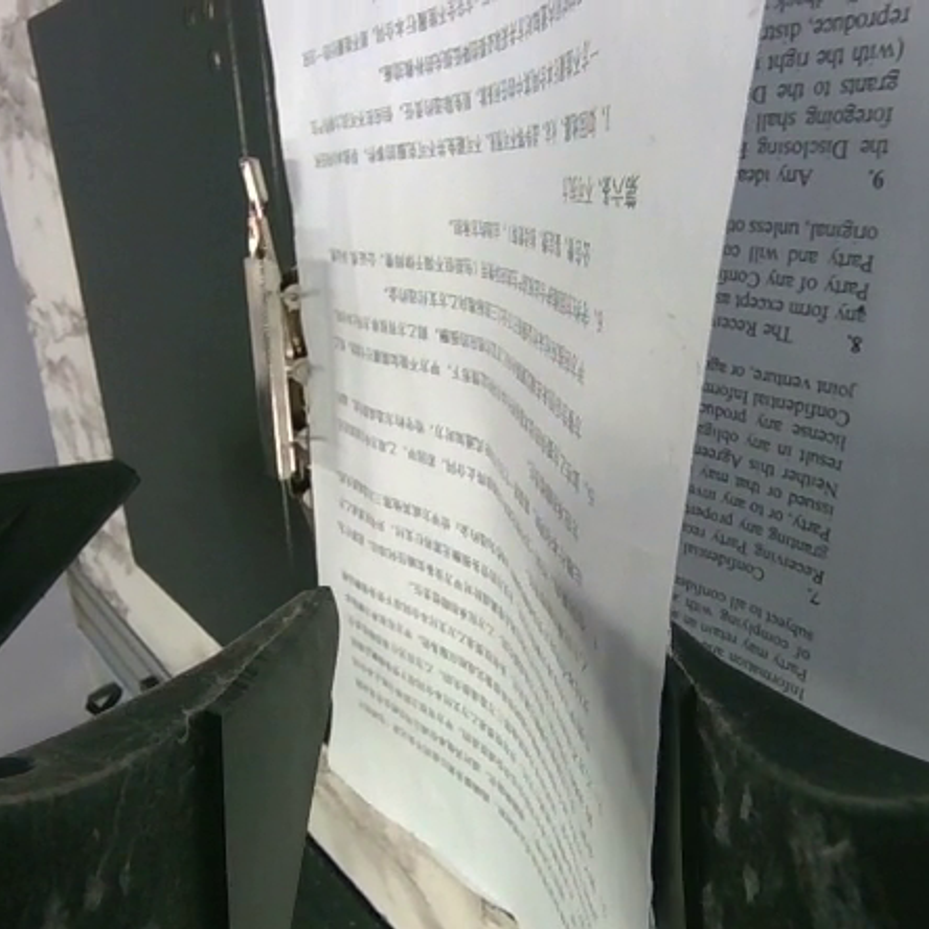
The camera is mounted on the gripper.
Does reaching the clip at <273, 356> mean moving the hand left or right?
left
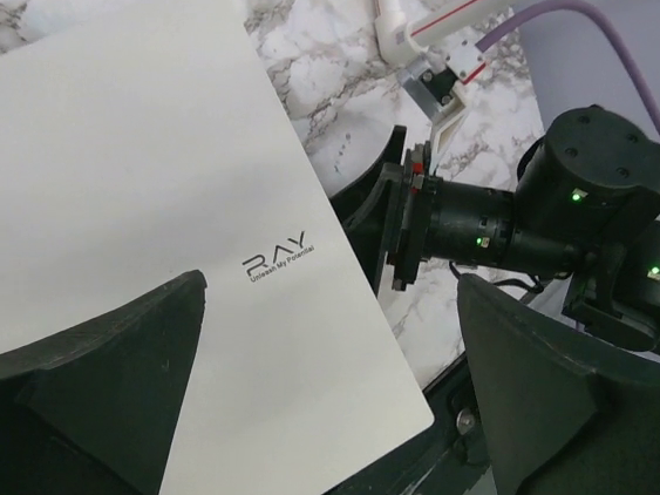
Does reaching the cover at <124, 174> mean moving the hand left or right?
left
